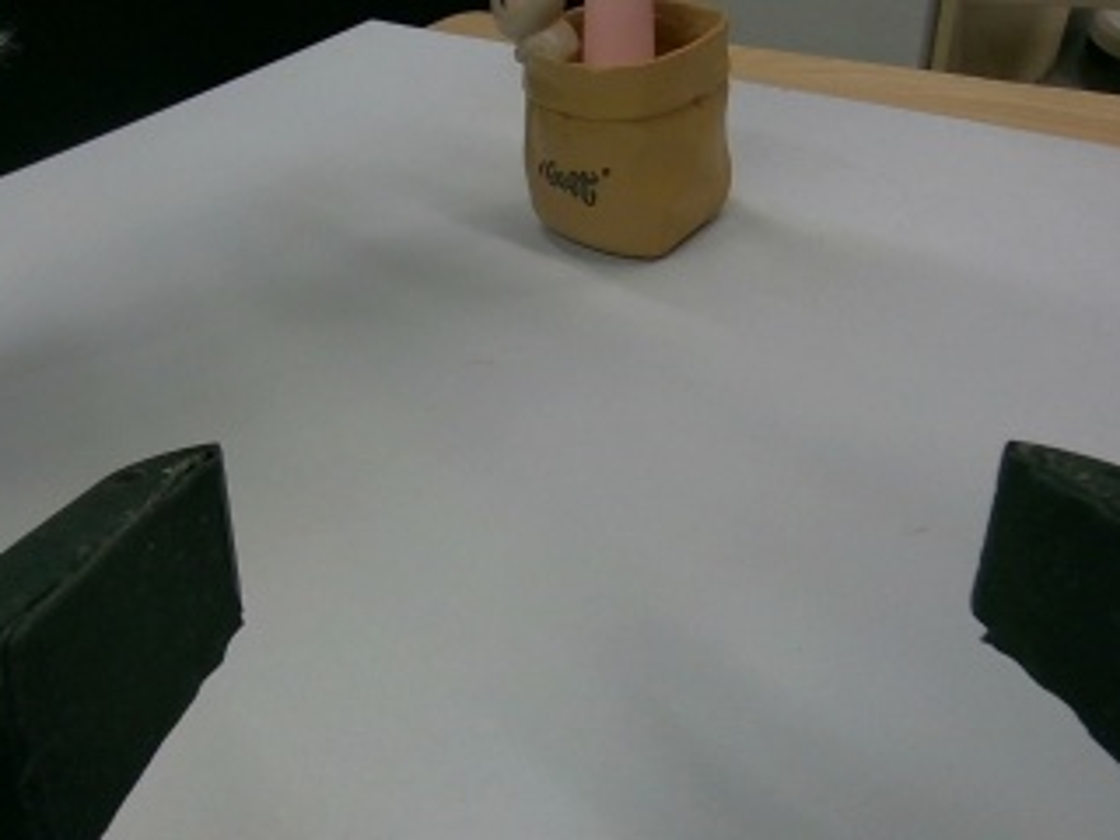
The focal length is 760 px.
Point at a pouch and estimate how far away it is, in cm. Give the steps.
Position in the image: (628, 159)
Edge pixels: (527, 136), (727, 125)
Size in the image = √((727 - 527)² + (136 - 125)²) = 200 px
True size ≈ 7.5 cm
Depth = focal length · true size / size in the image = 760 · 7.5 / 200 = 28.5 cm
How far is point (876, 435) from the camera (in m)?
0.215
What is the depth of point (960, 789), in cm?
14.6
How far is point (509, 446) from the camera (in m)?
0.239
